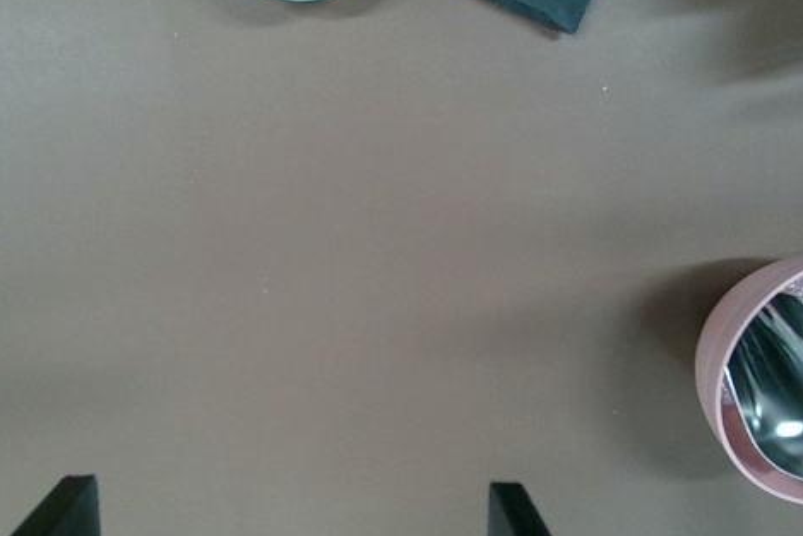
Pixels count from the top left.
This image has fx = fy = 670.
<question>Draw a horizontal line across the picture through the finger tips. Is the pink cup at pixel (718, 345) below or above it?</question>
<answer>Above</answer>
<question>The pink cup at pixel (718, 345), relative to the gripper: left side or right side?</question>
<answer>Right</answer>
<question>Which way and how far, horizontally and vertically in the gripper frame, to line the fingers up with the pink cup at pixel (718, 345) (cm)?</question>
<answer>Right: 29.3 centimetres and down: 4.6 centimetres</answer>
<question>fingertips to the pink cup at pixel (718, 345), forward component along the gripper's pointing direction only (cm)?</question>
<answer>32.1 centimetres</answer>
